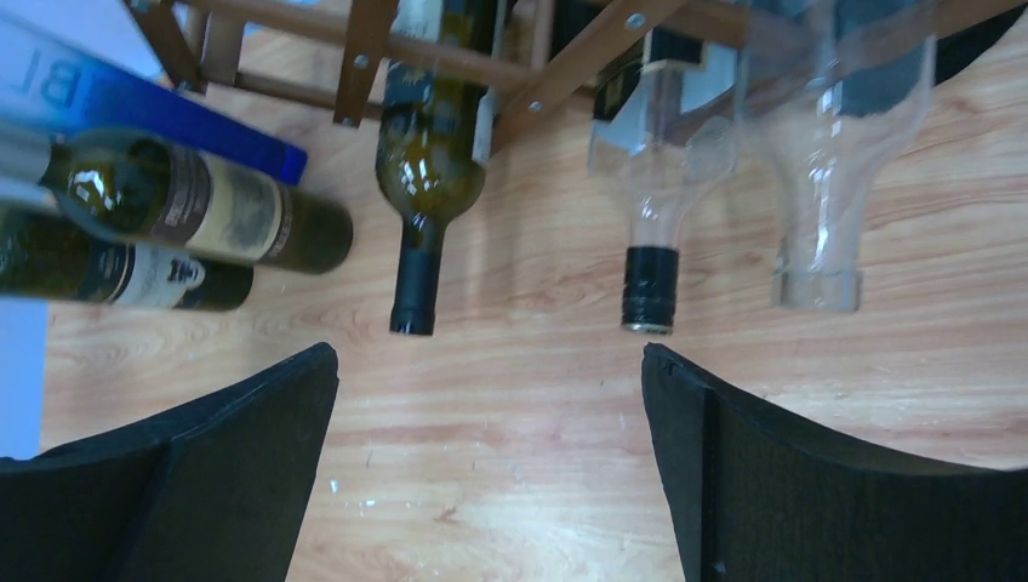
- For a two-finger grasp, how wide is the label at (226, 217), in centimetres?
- 9.0 cm or so.
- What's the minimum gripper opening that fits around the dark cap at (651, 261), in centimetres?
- It measures about 2.6 cm.
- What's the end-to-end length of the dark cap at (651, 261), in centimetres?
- Roughly 4.6 cm at its longest.
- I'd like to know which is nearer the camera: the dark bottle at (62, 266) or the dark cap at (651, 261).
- The dark cap is nearer.
